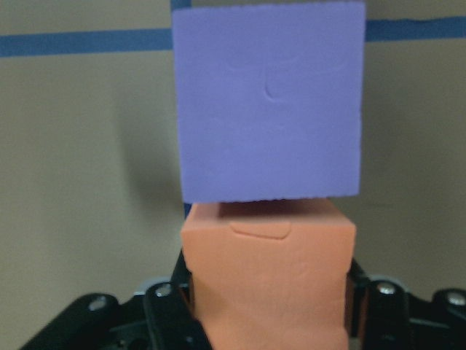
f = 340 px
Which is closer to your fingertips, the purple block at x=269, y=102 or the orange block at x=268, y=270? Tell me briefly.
The orange block is the nearer one.
